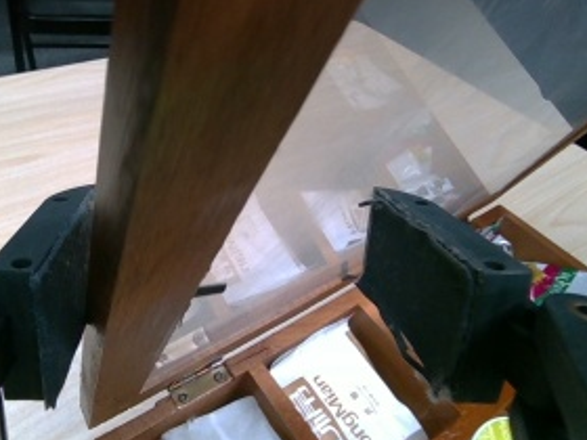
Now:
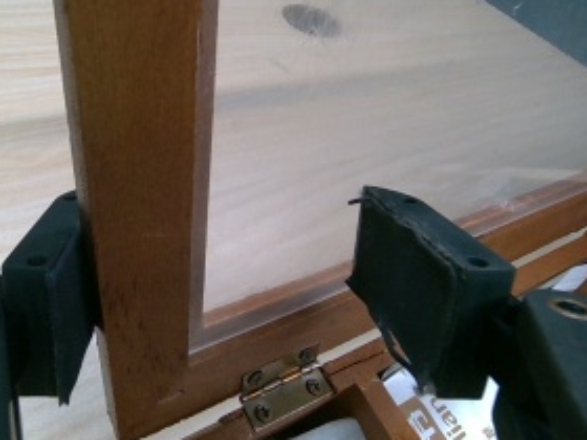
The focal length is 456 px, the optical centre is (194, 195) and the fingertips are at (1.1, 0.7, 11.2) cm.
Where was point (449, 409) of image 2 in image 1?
[327, 383]
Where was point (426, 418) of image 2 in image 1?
[309, 390]
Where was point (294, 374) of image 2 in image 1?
[205, 369]
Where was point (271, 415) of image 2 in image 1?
[188, 398]
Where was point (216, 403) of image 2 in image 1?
[156, 393]
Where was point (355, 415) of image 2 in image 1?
[253, 394]
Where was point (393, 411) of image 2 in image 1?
[276, 390]
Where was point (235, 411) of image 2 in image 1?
[165, 397]
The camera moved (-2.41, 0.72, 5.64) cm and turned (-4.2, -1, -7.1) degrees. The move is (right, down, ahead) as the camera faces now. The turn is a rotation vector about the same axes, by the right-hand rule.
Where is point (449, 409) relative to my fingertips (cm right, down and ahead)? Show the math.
Same point in image 1: (327, 383)
Lens distortion: small
Without the rotation = (327, 383) rotated by (4.2, 1, 7.1) degrees = (310, 361)
Shift in x = 310 - 449 = -139 px
Pixels from centre = 310 - 194 = 116 px
Depth = (focal length * move right - pixels from centre * move ahead) / shift = (456 * (-2.41) - 116 * 5.64) / (-139) = (-1098.96 - 654.24) / (-139) = -1753.2 / (-139) = 12.6 cm
Right of the camera = (x - centre x) * depth / focal length = (449 - 194) * 12.6 / 456 = 7.0 cm
Down from the camera = (y - centre y) * depth / focal length = (409 - 195) * 12.6 / 456 = 5.9 cm
From the fingertips = (right, down, depth) - fingertips = (7.0, 5.9, 12.6) - (1.1, 0.7, 11.2) = (5.9, 5.2, 1.4) cm
Would the fingertips close on that exact spot? no
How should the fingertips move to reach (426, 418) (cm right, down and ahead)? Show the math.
Same point in image 1: (309, 390)
Lens distortion: small
Without the rotation = (309, 390) rotated by (4.2, 1, 7.1) degrees = (292, 365)
Shift in x = 292 - 426 = -134 px
Pixels from centre = 292 - 194 = 98 px
Depth = (focal length * move right - pixels from centre * move ahead) / shift = (456 * (-2.41) - 98 * 5.64) / (-134) = (-1098.96 - 552.72) / (-134) = -1651.68 / (-134) = 12.3 cm
Right of the camera = (x - centre x) * depth / focal length = (426 - 194) * 12.3 / 456 = 6.3 cm
Down from the camera = (y - centre y) * depth / focal length = (418 - 195) * 12.3 / 456 = 6.0 cm
From the fingertips = (right, down, depth) - fingertips = (6.3, 6.0, 12.3) - (1.1, 0.7, 11.2) = (5.2, 5.3, 1.1) cm
Would the fingertips close on that exact spot? no
